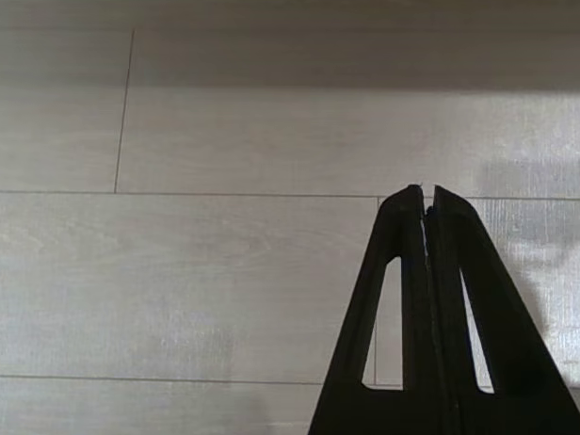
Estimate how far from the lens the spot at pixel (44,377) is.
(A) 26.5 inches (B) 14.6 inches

(A)

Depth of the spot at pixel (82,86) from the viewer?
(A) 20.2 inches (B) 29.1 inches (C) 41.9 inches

(B)

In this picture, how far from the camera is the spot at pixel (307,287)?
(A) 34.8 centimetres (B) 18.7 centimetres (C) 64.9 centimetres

(C)

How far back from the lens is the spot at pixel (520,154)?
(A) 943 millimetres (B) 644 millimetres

(B)

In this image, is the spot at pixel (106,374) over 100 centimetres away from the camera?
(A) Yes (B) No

(B)

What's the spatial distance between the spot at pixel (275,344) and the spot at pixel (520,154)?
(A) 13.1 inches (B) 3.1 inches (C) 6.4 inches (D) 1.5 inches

(A)

